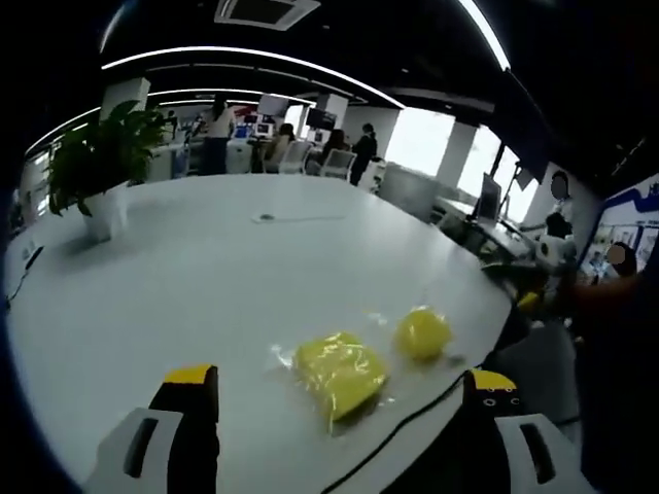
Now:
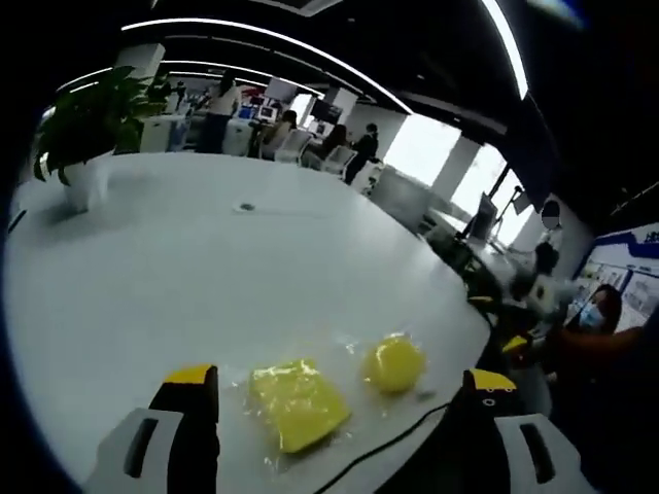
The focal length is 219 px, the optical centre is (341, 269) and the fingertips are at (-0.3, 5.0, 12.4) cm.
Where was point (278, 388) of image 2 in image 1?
[324, 358]
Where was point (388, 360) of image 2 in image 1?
[417, 329]
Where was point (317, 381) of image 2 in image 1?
[358, 349]
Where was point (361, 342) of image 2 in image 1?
[390, 319]
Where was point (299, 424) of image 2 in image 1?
[347, 386]
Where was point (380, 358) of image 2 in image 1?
[409, 327]
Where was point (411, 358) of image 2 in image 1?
[437, 328]
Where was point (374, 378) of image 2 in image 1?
[406, 347]
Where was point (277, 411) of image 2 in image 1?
[326, 378]
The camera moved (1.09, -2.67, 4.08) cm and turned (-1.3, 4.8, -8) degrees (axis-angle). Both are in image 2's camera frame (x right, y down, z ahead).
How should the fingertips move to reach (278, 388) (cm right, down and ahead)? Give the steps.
Same point in image 1: (324, 358)
Lens distortion: too large to triangulate
Estimated depth ~ 17.5 cm
Right of the camera ~ -5.8 cm
Down from the camera ~ 11.0 cm
From the fingertips = (right, down, depth) - fingertips = (-5.8, 11.0, 17.5) - (-0.3, 5.0, 12.4) = (-5.5, 6.0, 5.1) cm
If I closed now, would that point be between the fingertips? no
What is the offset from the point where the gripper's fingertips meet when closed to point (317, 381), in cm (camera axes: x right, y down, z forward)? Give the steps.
Same point in image 1: (358, 349)
Lens distortion: too large to triangulate
Estimated depth ~ 20.1 cm
Right of the camera ~ -2.4 cm
Down from the camera ~ 11.4 cm
From the fingertips = (right, down, depth) - fingertips = (-2.4, 11.4, 20.1) - (-0.3, 5.0, 12.4) = (-2.1, 6.4, 7.7) cm
If I closed now, would that point be between the fingertips? no
